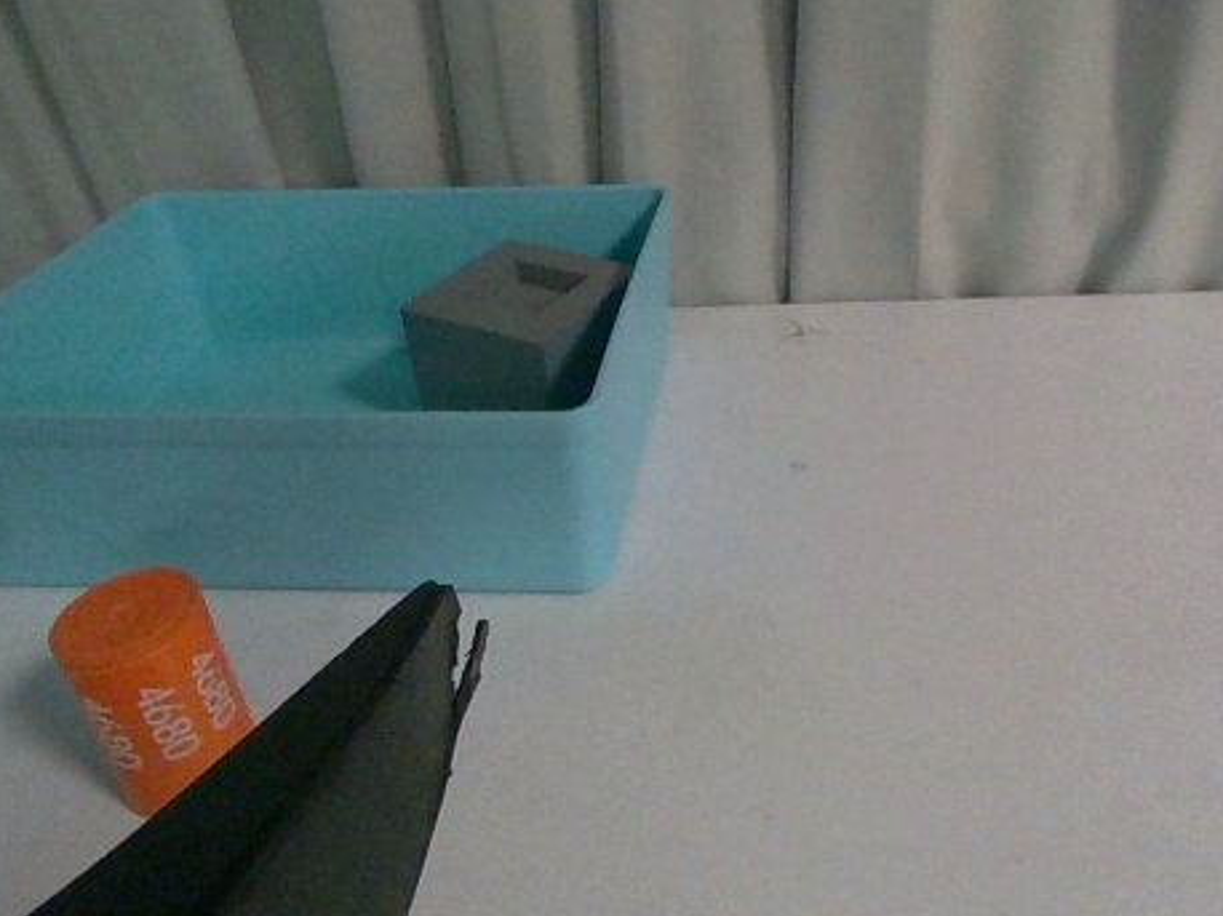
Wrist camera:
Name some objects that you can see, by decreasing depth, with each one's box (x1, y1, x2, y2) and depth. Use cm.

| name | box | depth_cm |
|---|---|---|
| dark gray block | [403, 243, 630, 411] | 51.2 |
| orange plastic cylinder | [48, 566, 254, 817] | 34.4 |

